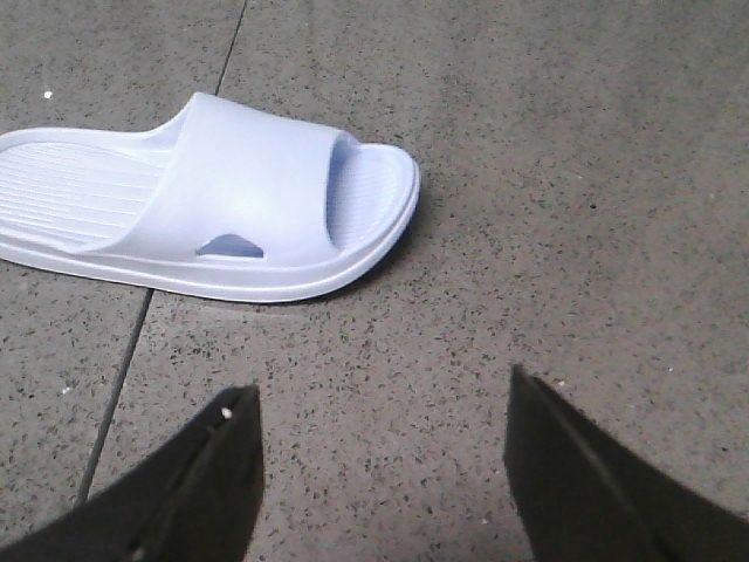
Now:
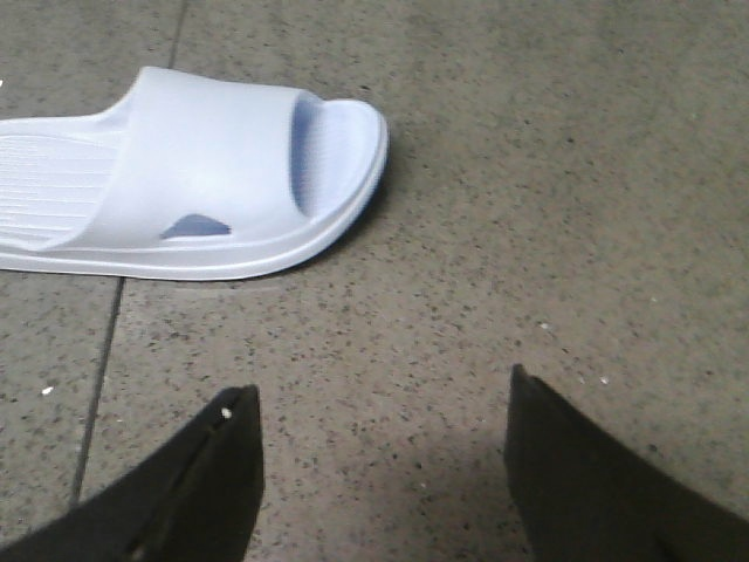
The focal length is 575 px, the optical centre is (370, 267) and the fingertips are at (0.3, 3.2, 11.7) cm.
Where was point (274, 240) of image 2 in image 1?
[303, 268]
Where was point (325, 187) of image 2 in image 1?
[357, 224]
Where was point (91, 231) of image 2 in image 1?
[129, 240]
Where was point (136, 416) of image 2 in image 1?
[151, 426]
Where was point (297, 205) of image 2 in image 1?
[329, 237]
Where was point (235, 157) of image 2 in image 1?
[275, 185]
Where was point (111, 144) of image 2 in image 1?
[156, 162]
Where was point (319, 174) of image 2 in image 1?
[352, 211]
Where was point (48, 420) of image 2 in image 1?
[63, 420]
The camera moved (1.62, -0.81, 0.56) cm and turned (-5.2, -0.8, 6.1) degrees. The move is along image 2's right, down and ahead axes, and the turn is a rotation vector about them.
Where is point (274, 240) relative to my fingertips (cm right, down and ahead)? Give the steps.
Same point in image 1: (303, 268)
Lens distortion: small
Without the rotation = (303, 268) rotated by (5.2, 0.8, -6.1) degrees = (309, 223)
Shift in x = 309 - 274 = 35 px
Pixels from centre = 309 - 370 = -61 px
Depth = (focal length * move right - pixels from centre * move ahead) / shift = (575 * 1.62 - (-61) * 0.56) / 35 = (931.5 - (-34.16)) / 35 = 965.66 / 35 = 27.6 cm
Right of the camera = (x - centre x) * depth / focal length = (274 - 370) * 27.6 / 575 = -4.6 cm
Down from the camera = (y - centre y) * depth / focal length = (240 - 267) * 27.6 / 575 = -1.3 cm
Offset = (right, down, depth) - fingertips = (-4.6, -1.3, 27.6) - (0.3, 3.2, 11.7) = (-4.9, -4.5, 15.9) cm
Is that point where the fingertips would close? no
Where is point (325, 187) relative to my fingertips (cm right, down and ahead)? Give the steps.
Same point in image 1: (357, 224)
Lens distortion: small
Without the rotation = (357, 224) rotated by (5.2, 0.8, -6.1) degrees = (358, 172)
Shift in x = 358 - 325 = 33 px
Pixels from centre = 358 - 370 = -12 px
Depth = (focal length * move right - pixels from centre * move ahead) / shift = (575 * 1.62 - (-12) * 0.56) / 33 = (931.5 - (-6.72)) / 33 = 938.22 / 33 = 28.4 cm
Right of the camera = (x - centre x) * depth / focal length = (325 - 370) * 28.4 / 575 = -2.2 cm
Down from the camera = (y - centre y) * depth / focal length = (187 - 267) * 28.4 / 575 = -4.0 cm
Offset = (right, down, depth) - fingertips = (-2.2, -4.0, 28.4) - (0.3, 3.2, 11.7) = (-2.5, -7.2, 16.7) cm
Is that point where the fingertips would close? no
